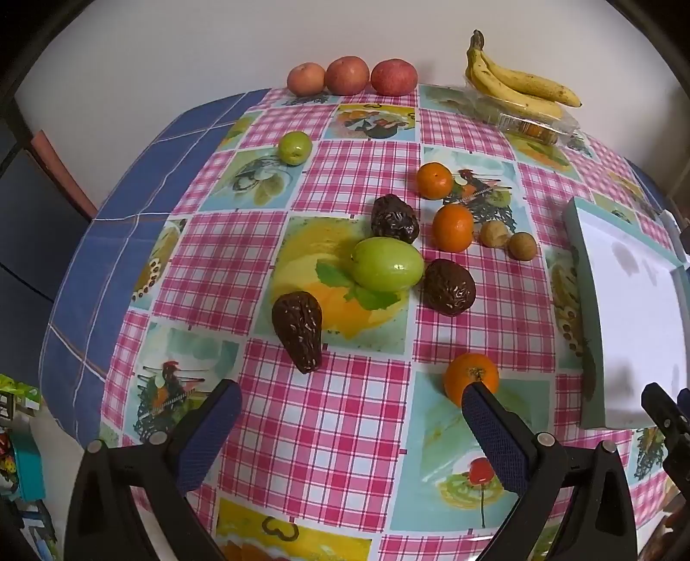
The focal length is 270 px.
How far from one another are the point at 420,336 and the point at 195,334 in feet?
0.61

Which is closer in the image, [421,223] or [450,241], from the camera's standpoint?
[450,241]

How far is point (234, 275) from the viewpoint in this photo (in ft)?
0.73

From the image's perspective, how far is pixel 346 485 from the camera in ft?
0.48

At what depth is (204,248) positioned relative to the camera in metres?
0.24

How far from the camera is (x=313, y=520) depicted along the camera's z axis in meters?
0.13

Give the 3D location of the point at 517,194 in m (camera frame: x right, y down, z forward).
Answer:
(0.187, -0.122, 0.234)

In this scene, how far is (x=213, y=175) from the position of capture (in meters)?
0.29

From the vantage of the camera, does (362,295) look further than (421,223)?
No

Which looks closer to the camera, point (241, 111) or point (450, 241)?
point (450, 241)

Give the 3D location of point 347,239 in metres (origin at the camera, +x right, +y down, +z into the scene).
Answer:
(-0.001, -0.055, 0.224)

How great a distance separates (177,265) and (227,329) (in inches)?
4.17

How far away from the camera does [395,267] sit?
0.571 feet

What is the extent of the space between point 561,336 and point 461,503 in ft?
0.51

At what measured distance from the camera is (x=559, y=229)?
8.38 inches

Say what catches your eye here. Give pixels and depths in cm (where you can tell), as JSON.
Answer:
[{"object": "large green fruit", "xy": [387, 263], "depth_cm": 17.4}, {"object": "clear plastic box", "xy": [535, 123]}, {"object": "small green fruit", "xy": [294, 147], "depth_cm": 24.7}]

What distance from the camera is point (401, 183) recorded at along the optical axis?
9.81 inches

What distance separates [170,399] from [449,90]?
0.62 meters
